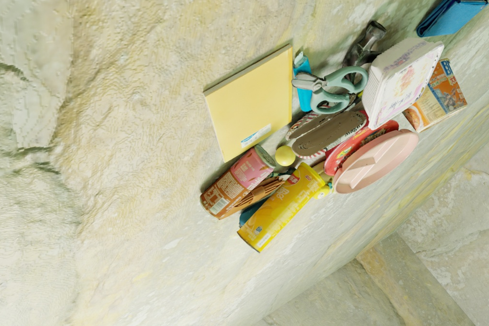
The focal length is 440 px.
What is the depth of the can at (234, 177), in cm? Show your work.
Edges: (206, 211), (267, 152)
Physical size parallel to the image plane ≈ 15.4 cm
Size in pixels = √((267 − 206)² + (211 − 152)²) = 85 px
Depth = focal length × physical size ÷ size in pixels = 440 × 15.4 ÷ 85 = 79.7 cm
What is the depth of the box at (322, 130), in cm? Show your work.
Edges: (287, 145), (363, 107)
Physical size parallel to the image plane ≈ 16.0 cm
Size in pixels = √((363 − 287)² + (145 − 107)²) = 85 px
Depth = focal length × physical size ÷ size in pixels = 440 × 16.0 ÷ 85 = 82.8 cm
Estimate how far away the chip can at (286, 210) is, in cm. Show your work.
Edges: (244, 240), (322, 162)
Physical size parallel to the image plane ≈ 24.1 cm
Size in pixels = √((322 − 244)² + (240 − 162)²) = 110 px
Depth = focal length × physical size ÷ size in pixels = 440 × 24.1 ÷ 110 = 96.4 cm
